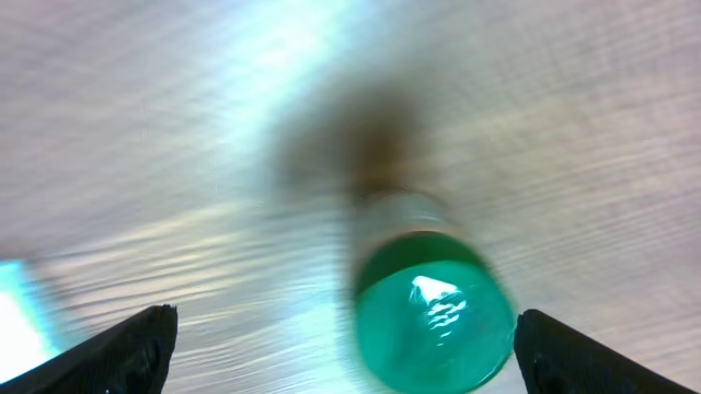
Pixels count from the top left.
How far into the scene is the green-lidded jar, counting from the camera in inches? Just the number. 5.0
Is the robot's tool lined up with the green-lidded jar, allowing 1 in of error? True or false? False.
